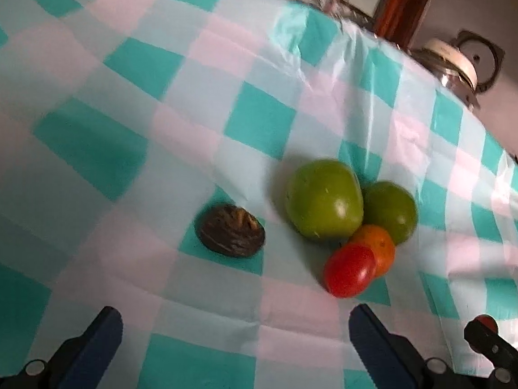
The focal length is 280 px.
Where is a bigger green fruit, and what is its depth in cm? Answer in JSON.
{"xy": [323, 198], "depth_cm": 18.4}
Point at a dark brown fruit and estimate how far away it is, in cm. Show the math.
Position in the image: (228, 230)
Edge pixels: (199, 220), (264, 241)
Size in the image = sqrt((264 - 199)**2 + (241 - 220)**2) = 68 px
Physical size ~ 4.4 cm
Distance = focal length * physical size / size in the image = 280 * 4.4 / 68 = 18.1 cm
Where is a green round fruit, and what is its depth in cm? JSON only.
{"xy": [390, 208], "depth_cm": 20.7}
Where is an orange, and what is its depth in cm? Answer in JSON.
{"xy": [373, 236], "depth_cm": 19.0}
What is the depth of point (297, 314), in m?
0.165
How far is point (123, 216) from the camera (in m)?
0.138
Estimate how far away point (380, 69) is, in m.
0.220
